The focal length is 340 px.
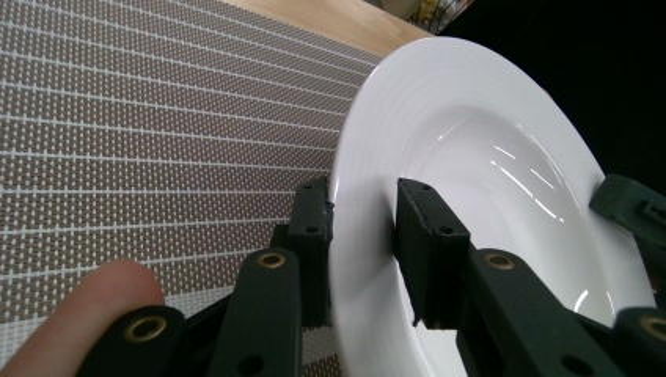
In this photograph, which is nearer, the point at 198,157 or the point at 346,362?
the point at 346,362

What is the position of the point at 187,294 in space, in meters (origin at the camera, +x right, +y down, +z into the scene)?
(-0.050, 0.037, 0.118)

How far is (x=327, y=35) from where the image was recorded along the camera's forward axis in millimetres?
234

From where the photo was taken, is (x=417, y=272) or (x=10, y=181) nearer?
(x=417, y=272)

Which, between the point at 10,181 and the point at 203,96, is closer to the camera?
the point at 10,181

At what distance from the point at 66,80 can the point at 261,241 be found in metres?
0.093

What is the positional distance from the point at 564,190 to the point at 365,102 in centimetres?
14.7

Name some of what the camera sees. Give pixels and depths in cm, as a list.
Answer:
- woven placemat (157, 118): 13.8 cm
- plate (486, 157): 18.5 cm

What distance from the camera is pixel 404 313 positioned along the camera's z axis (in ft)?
0.303

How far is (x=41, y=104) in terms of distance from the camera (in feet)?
0.379

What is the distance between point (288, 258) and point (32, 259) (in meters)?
0.083

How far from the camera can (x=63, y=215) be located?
4.19 inches

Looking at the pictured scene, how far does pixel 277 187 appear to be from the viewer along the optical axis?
157mm

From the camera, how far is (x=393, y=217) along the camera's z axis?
0.104 metres

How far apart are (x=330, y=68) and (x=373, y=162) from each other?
13.4cm

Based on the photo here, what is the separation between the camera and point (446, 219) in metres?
0.079

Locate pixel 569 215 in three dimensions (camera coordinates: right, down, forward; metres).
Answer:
(0.135, 0.015, 0.193)

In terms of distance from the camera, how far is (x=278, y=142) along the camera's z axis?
0.556 feet
